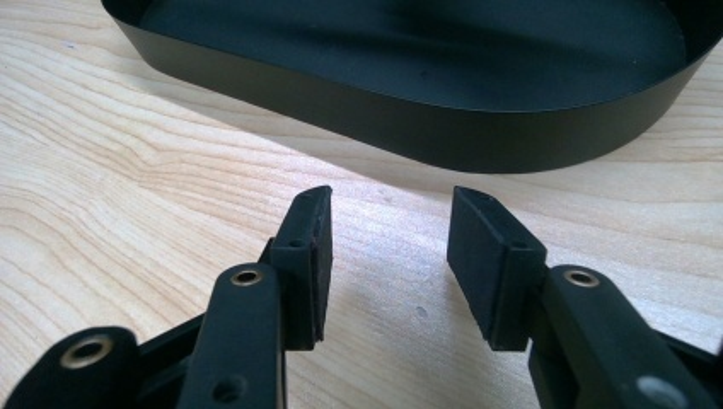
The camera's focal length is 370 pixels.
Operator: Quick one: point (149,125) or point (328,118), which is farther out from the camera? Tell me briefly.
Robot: That would be point (149,125).
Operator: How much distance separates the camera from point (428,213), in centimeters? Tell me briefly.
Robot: Close to 12.8 cm.
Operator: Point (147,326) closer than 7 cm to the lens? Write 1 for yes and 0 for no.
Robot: 0
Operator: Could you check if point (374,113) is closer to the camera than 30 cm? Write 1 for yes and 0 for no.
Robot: 1
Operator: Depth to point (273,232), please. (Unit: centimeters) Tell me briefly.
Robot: It's 13.4 cm away.
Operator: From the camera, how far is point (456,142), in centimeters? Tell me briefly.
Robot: It's 12.2 cm away.
